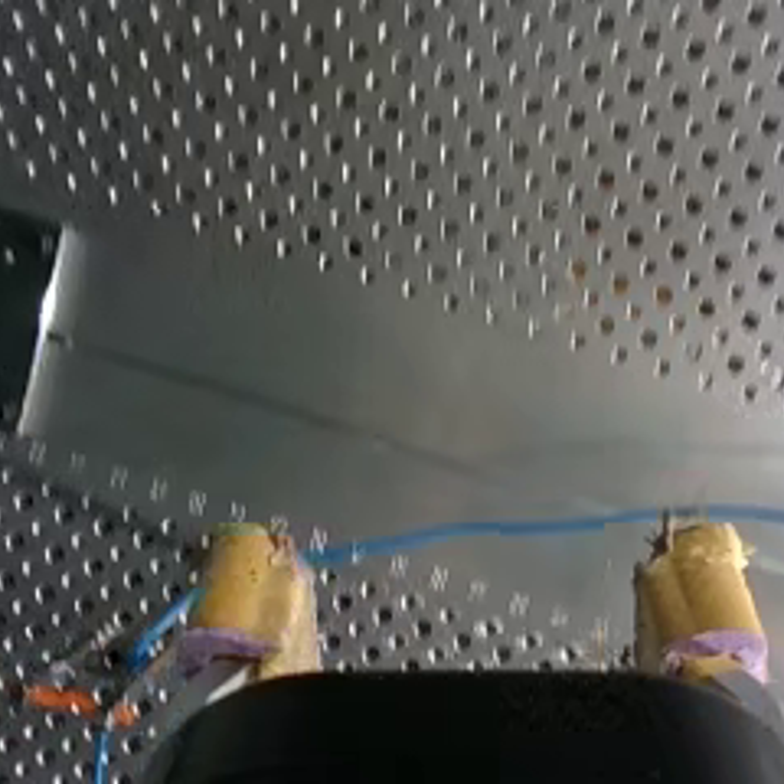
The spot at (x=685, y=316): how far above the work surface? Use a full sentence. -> Measured up from the work surface, the spot at (x=685, y=316) is at 0.0 cm.
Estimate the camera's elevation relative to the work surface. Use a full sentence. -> The lens's height over the work surface is 44.7 cm.
